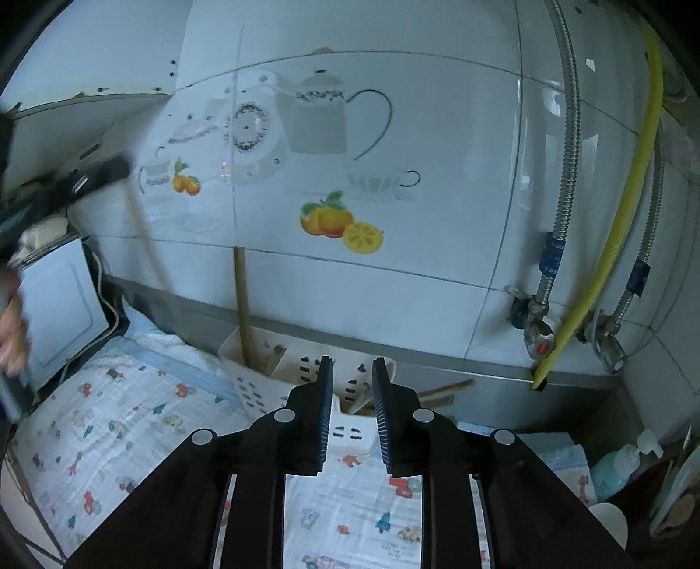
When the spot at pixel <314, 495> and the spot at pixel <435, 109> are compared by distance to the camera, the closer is the spot at pixel <435, 109>.
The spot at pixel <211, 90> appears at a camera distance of 243 mm.
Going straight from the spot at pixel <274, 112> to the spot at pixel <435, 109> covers 178 mm.
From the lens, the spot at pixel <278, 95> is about 237 mm away.
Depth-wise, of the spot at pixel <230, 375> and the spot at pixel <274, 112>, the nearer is the spot at pixel <274, 112>.
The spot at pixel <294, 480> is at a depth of 280 mm.
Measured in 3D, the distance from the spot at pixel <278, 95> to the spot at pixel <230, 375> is 335 mm.
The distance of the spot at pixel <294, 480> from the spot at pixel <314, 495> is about 33 mm.
